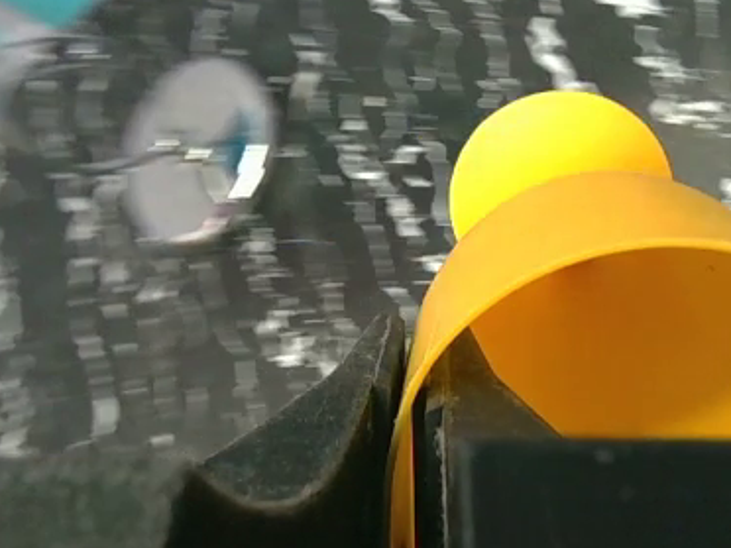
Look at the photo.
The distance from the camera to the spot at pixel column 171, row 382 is 57.9 centimeters.
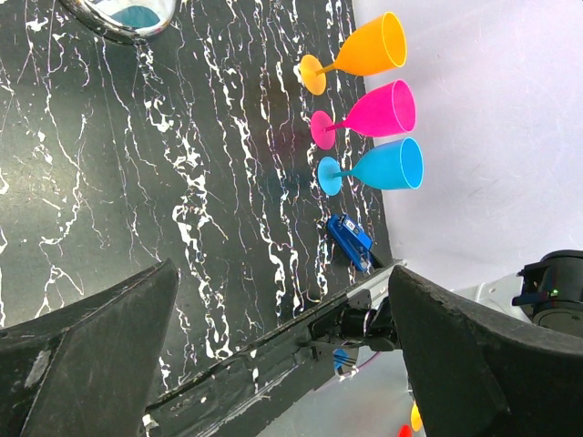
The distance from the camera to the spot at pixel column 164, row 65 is 44.4 centimeters.
